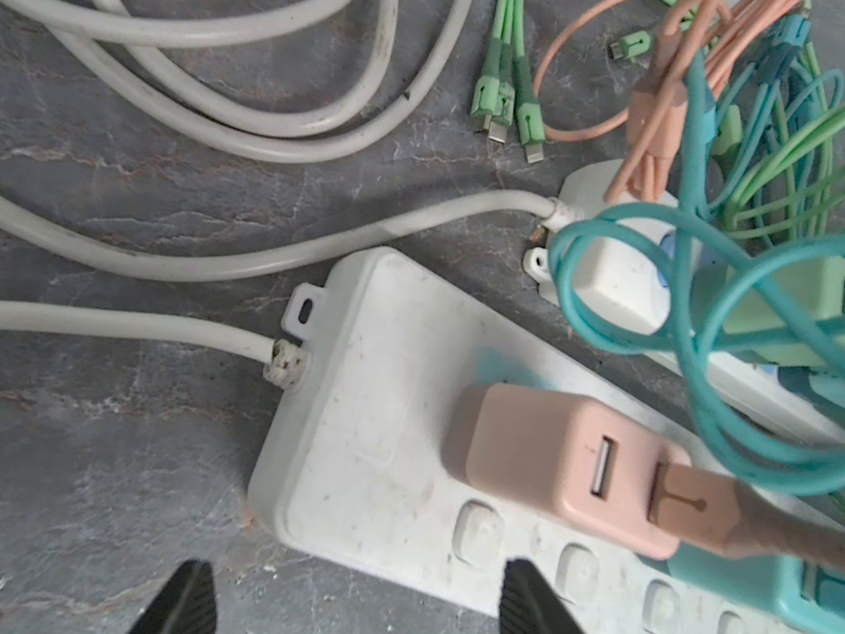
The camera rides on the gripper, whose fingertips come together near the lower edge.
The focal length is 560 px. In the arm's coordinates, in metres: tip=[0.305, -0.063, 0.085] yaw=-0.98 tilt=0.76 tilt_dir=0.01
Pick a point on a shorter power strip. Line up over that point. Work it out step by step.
Shorter power strip: pixel (356, 496)
Going straight down, the gripper lands at: (272, 533)
Gap right in the picture: about 0.019 m
Gap up in the picture: about 0.007 m
Picture right, in the arm's axes = (cos(yaw), sin(yaw)) = (cos(-0.98), sin(-0.98)) = (0.557, -0.830)
Picture up, in the arm's axes = (-sin(yaw), cos(yaw)) = (0.830, 0.557)
Move = gap right * picture right + gap up * picture up = 0.019 * (0.557, -0.830) + 0.007 * (0.830, 0.557) = (0.016, -0.012) m
Goal = tip + move = (0.305, -0.063) + (0.016, -0.012) = (0.321, -0.075) m
Distance to move = sqrt(0.016^2 + (-0.012)^2) = 0.02000 m
Lined up before moving (within 0.02 m)? 0.02000 >= 0.02, so no
